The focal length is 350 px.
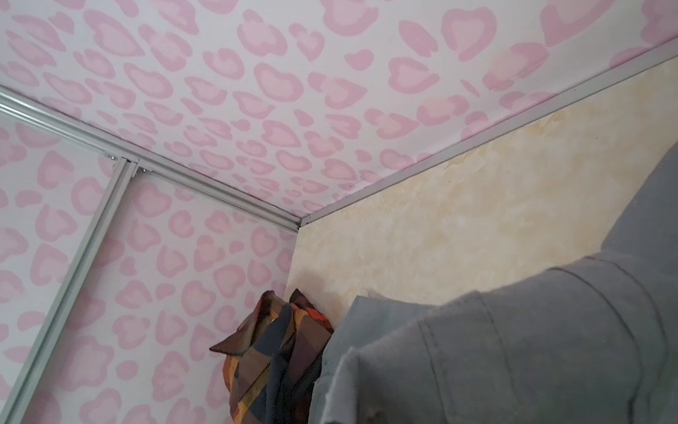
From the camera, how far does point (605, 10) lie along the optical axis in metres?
0.325

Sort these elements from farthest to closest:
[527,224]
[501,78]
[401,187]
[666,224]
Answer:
[401,187], [501,78], [527,224], [666,224]

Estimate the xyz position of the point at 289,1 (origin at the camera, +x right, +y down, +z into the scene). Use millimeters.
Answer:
(-54, -221, 394)

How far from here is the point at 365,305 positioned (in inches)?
20.93

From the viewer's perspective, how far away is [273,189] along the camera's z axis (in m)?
0.825

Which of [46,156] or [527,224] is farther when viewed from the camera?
[46,156]

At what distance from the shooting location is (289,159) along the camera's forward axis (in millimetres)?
687

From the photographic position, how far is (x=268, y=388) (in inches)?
20.07

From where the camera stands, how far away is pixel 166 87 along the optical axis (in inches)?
22.63

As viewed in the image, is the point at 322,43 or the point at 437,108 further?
the point at 437,108

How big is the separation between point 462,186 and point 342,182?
301 mm

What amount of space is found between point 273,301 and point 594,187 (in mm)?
551

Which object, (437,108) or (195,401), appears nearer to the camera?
(437,108)

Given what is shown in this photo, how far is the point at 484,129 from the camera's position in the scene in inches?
19.24

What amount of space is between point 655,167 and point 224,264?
78.4cm

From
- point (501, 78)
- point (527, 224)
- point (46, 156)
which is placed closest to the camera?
point (527, 224)

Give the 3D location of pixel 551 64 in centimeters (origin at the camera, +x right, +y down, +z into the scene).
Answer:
(24.0, -15.5, 38.5)

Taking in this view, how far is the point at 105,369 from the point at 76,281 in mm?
164

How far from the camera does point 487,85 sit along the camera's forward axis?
432 mm

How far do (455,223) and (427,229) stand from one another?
0.050m

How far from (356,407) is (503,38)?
0.402 metres

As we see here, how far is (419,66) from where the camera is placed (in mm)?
430

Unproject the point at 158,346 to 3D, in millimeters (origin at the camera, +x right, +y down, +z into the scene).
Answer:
(-366, 256, 735)
